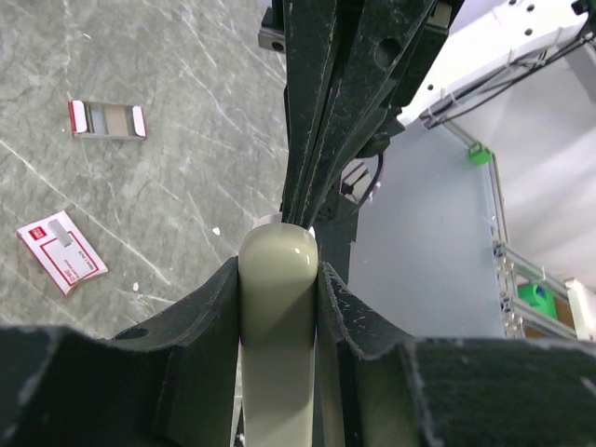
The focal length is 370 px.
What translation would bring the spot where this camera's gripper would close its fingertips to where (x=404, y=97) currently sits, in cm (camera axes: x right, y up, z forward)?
(5.6, 7.7, 2.0)

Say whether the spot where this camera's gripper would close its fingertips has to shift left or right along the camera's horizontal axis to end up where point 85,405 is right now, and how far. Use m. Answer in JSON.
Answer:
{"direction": "left", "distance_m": 0.020}

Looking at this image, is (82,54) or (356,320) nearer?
(356,320)

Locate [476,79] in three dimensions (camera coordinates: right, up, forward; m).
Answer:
(0.197, 0.161, 0.397)

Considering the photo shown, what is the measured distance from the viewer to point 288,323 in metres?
0.129

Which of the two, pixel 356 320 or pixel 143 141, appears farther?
pixel 143 141

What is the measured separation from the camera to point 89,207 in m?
0.346

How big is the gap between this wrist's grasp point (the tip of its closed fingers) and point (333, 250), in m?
0.354

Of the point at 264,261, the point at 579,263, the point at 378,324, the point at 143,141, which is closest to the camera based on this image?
the point at 378,324

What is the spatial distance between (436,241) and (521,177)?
23.07 inches

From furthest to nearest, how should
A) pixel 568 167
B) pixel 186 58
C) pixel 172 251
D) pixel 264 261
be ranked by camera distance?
pixel 568 167 → pixel 186 58 → pixel 172 251 → pixel 264 261

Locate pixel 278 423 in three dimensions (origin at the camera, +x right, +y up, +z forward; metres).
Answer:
(-0.007, -0.078, 0.144)

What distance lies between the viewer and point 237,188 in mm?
450

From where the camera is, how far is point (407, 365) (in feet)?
0.121

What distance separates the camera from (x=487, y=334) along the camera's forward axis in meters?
0.644

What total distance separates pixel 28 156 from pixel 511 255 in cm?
82.7

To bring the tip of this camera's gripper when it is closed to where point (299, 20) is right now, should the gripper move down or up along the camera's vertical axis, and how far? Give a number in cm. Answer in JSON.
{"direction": "up", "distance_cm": 8.2}

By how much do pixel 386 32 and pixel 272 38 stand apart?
0.243 feet

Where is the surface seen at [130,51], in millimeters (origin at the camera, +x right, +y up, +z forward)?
(-198, 208, 432)

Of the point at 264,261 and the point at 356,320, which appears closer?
the point at 356,320

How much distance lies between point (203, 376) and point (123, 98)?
15.96 inches

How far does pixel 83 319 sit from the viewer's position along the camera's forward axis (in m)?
0.312

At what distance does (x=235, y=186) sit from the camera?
450 mm

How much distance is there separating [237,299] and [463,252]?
653 millimetres

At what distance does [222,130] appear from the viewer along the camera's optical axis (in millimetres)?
468

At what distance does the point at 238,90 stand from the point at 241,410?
0.403 meters

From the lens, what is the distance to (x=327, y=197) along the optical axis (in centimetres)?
51.9
